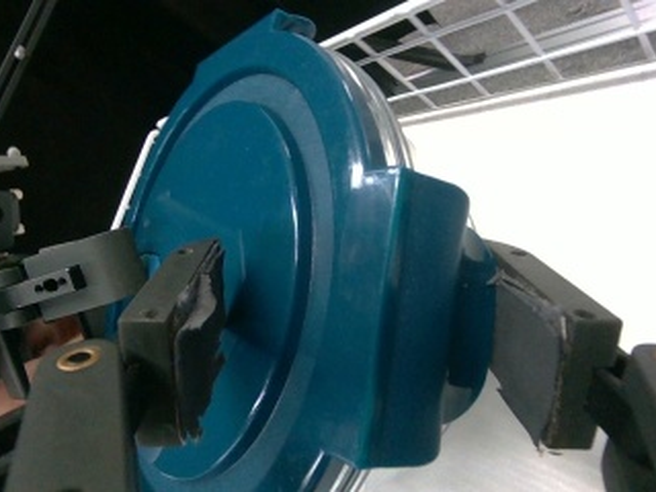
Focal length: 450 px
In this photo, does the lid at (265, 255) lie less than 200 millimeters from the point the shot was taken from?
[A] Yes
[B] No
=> A
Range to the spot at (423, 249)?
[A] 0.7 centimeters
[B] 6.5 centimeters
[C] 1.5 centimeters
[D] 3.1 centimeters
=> B
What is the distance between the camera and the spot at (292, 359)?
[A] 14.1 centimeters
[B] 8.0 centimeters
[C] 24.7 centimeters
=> B
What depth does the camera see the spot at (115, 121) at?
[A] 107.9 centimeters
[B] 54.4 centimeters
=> A
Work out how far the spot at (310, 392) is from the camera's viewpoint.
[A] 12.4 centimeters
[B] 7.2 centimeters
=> B
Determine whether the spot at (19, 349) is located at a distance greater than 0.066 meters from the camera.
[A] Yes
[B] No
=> A
